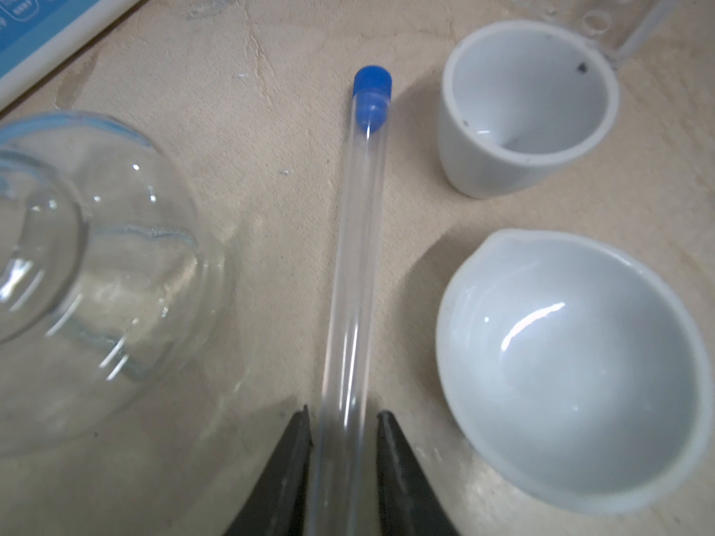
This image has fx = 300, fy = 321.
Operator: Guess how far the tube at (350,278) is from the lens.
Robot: ~0.108 m
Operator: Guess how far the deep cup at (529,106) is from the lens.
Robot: ~0.101 m
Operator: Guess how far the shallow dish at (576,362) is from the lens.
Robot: ~0.093 m
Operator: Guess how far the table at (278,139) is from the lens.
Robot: ~0.126 m
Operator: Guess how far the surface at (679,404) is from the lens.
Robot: ~0.080 m
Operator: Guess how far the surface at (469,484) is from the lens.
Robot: ~0.096 m
